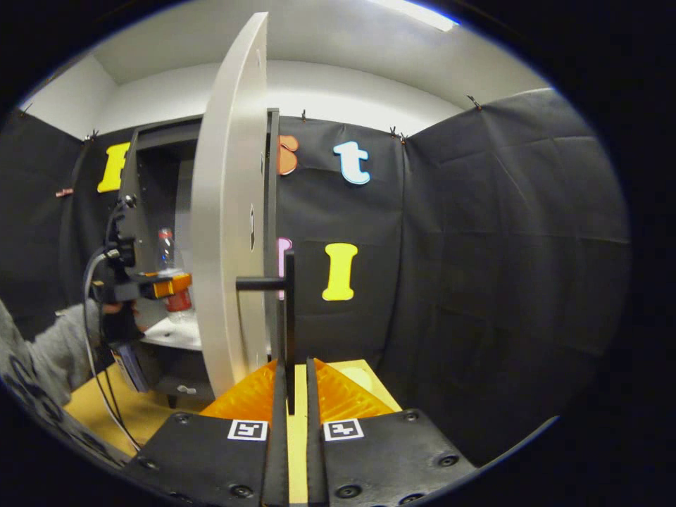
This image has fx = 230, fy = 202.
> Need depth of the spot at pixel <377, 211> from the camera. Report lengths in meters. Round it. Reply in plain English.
I'd estimate 1.10 m.
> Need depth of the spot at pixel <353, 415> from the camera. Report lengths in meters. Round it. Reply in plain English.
I'd estimate 0.07 m.
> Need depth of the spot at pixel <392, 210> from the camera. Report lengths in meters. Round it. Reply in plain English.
I'd estimate 1.13 m.
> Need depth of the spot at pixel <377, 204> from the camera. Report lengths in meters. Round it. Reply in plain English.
I'd estimate 1.09 m.
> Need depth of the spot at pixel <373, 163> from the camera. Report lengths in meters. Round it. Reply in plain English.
I'd estimate 1.09 m.
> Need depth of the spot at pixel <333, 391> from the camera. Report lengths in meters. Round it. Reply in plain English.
I'd estimate 0.09 m.
